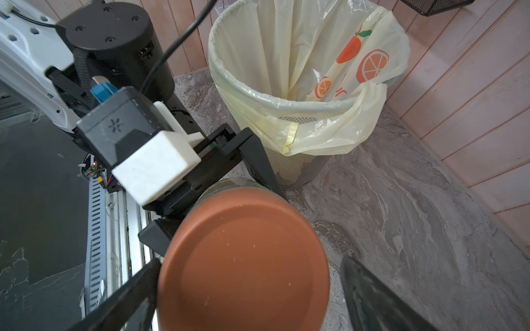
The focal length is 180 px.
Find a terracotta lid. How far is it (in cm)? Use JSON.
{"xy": [245, 274], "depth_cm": 7.8}
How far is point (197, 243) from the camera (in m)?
0.074
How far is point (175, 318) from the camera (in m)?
0.077
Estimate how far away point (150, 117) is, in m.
0.084
